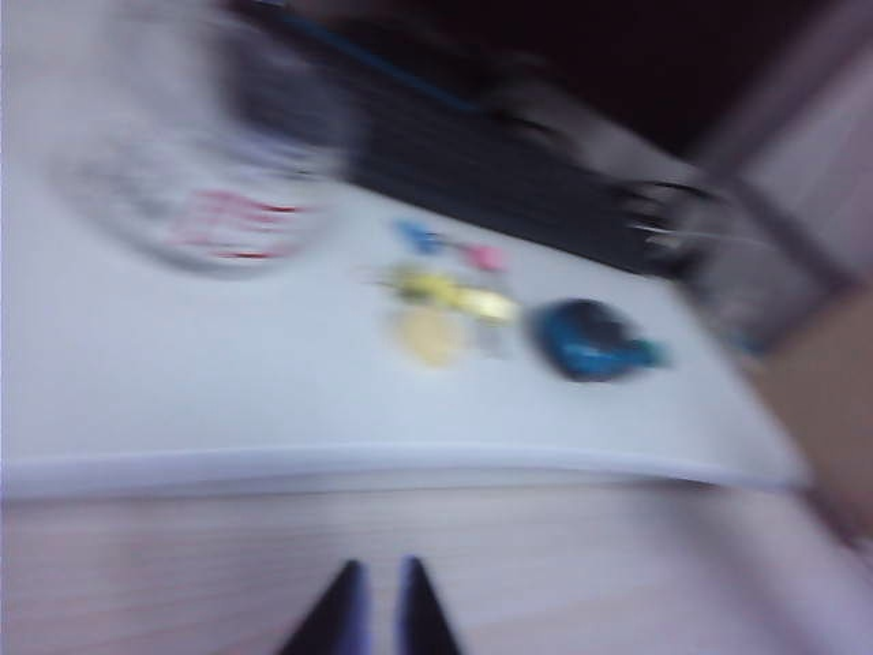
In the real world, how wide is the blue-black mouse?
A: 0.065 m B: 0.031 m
A
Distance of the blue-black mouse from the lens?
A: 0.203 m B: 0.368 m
B
